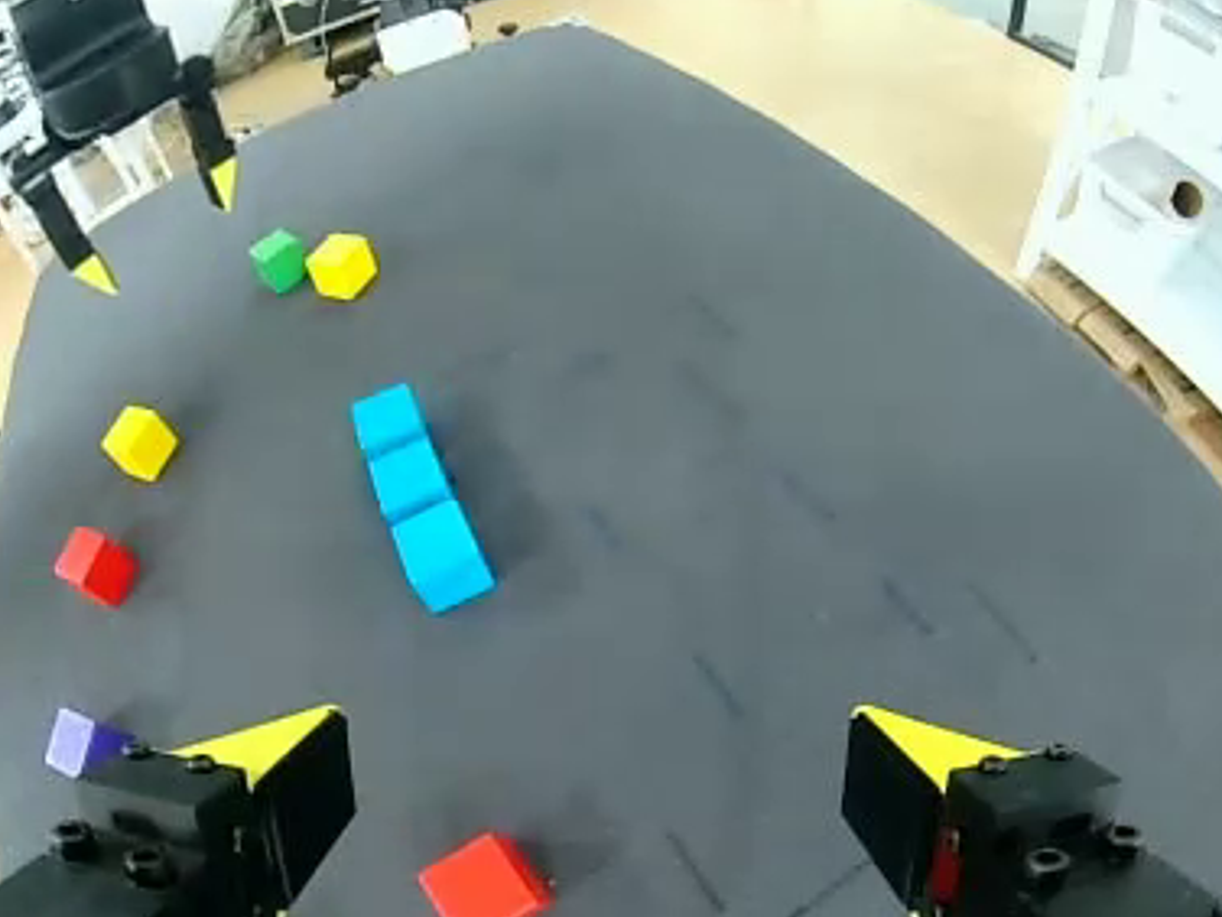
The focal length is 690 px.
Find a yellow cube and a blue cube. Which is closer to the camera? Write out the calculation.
Yellow cube: pixel (346, 265), depth ≈ 39.4 cm
Blue cube: pixel (440, 551), depth ≈ 26.5 cm
Comparison: 26.5 < 39.4
Closer: blue cube
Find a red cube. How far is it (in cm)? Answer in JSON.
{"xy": [482, 889], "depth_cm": 19.0}
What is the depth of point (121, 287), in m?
0.47
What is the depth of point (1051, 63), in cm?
232.5
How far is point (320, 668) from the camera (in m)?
0.27
